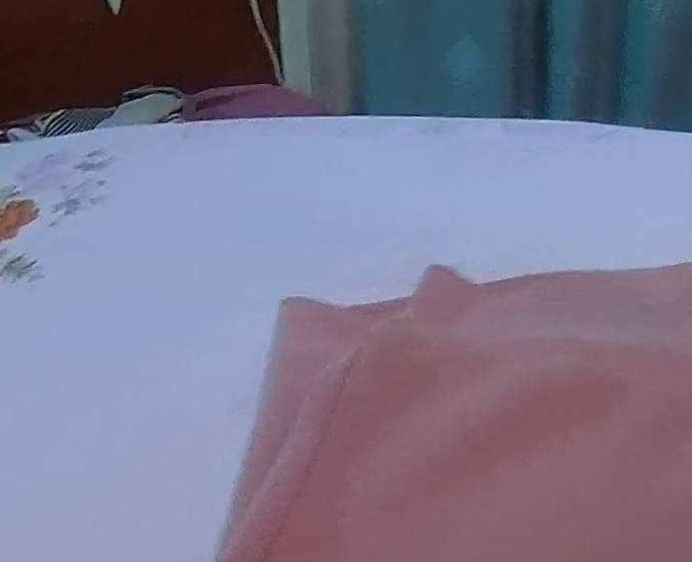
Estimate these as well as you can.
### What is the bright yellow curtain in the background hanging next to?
The curtain in the background isn't yellow; it is teal blue, and it hangs next to a pale vertical strip.

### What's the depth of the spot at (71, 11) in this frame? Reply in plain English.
The spot at (71, 11) appears at a camera distance of 54.5 inches.

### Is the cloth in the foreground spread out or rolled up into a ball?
It is spread out, with a few wrinkles near its edge.

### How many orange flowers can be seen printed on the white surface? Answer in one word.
One

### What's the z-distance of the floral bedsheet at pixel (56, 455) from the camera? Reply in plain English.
The range from the camera to the floral bedsheet at pixel (56, 455) is 9.7 inches.

